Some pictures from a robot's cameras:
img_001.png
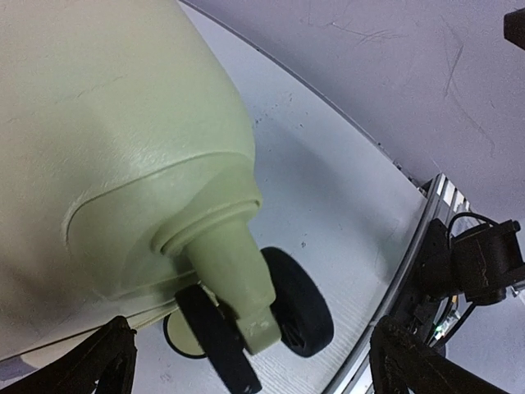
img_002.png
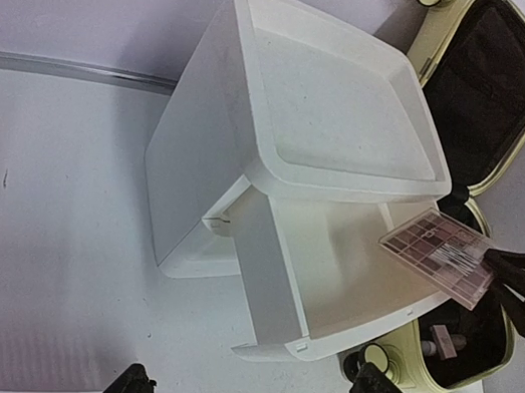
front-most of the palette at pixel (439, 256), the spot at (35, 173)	The palette at pixel (439, 256)
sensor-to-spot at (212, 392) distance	360 millimetres
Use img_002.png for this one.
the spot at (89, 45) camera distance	459 millimetres
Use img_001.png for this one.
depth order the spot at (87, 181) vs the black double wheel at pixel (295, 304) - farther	The black double wheel at pixel (295, 304)
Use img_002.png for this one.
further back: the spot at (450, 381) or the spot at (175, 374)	The spot at (450, 381)
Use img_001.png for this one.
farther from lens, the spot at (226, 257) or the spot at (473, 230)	The spot at (473, 230)
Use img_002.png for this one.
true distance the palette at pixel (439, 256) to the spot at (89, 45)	551 millimetres
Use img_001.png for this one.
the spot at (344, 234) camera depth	344 millimetres
